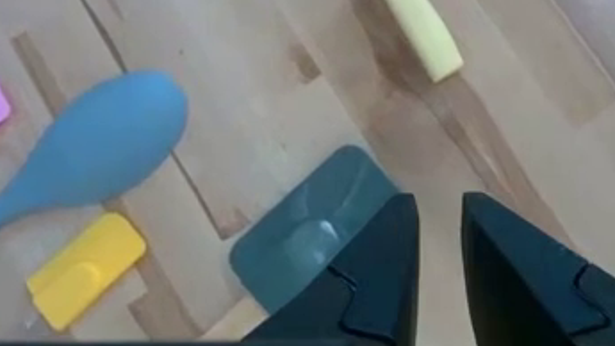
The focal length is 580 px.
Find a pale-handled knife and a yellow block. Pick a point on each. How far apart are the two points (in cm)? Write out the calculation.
Pale-handled knife: at (423, 24), depth ≈ 28.6 cm
Yellow block: at (66, 286), depth ≈ 28.2 cm
Gap across the image ≈ 21.7 cm
Depth gap = 28.6 - 28.2 = 0.4 cm
Total distance = √(gap across the image² + depth gap²) = √(21.7² + 0.4²) = 21.7 cm
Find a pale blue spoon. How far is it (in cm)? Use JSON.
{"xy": [109, 138], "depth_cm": 29.3}
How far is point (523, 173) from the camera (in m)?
0.286
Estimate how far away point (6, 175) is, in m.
0.298
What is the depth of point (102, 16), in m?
0.308
